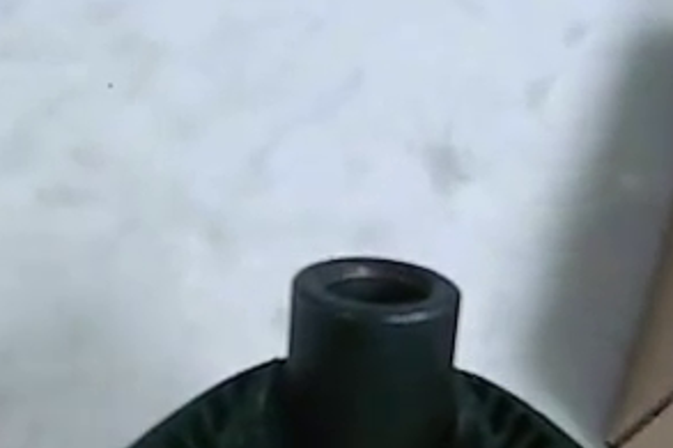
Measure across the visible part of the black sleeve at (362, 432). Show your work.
Physical size ≈ 2.0 cm
Edge pixels: (280, 431), (452, 434)
Apparent size = √((452 - 280)² + (434 - 431)²) = 172 px
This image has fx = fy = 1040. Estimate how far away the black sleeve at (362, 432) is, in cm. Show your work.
Depth = focal length · physical size / apparent size = 1040 · 2.0 / 172 = 12.1 cm
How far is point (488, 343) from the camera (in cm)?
22.2
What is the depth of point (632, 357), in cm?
22.2
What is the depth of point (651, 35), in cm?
28.5
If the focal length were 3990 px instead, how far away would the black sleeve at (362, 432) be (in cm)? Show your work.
Depth = focal length · physical size / apparent size = 3990 · 2.0 / 172 = 46.4 cm
